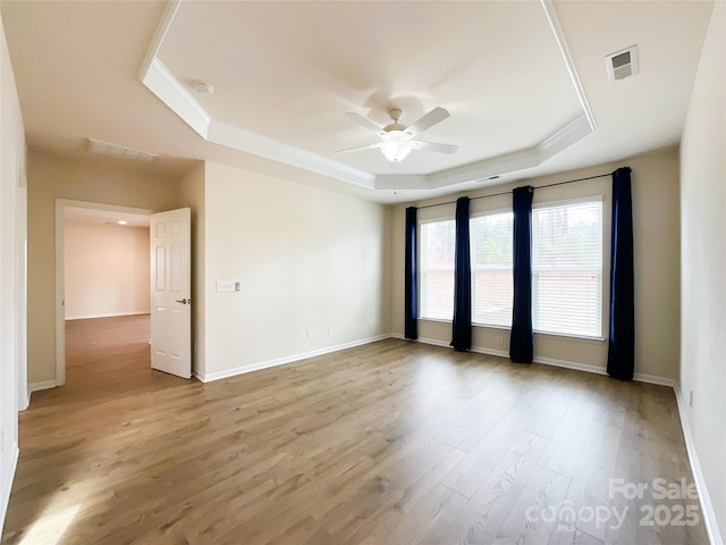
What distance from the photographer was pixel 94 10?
1.67 meters

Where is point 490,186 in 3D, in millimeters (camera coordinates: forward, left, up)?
(5059, -2073, 1391)

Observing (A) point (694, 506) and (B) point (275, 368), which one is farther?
(B) point (275, 368)

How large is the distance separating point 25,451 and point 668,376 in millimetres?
6247

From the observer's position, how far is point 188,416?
2.93 m

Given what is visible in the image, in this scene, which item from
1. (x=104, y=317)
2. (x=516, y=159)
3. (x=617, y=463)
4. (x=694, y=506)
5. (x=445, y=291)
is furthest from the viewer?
(x=104, y=317)

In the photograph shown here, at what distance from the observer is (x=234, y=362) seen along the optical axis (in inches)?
161

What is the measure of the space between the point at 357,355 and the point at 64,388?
367 cm

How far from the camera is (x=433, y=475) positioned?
209cm

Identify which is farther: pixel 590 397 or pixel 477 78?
pixel 590 397

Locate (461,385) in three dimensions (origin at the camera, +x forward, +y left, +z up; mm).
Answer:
(3723, -1173, -1349)

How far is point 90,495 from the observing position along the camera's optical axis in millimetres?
1880

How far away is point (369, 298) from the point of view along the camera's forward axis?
20.0ft

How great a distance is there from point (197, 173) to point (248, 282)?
1.54 m

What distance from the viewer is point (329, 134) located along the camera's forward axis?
3473 millimetres

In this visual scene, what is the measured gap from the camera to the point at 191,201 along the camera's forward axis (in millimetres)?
4199

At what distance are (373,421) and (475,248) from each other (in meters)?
3.55

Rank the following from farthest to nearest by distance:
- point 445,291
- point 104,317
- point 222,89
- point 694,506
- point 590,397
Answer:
point 104,317 → point 445,291 → point 590,397 → point 222,89 → point 694,506

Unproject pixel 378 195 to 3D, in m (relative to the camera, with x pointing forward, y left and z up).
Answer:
(5.66, -0.28, 1.39)

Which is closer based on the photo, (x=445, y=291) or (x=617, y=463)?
(x=617, y=463)

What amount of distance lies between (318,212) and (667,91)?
4145mm

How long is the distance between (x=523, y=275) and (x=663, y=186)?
72.2 inches

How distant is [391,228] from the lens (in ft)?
21.6
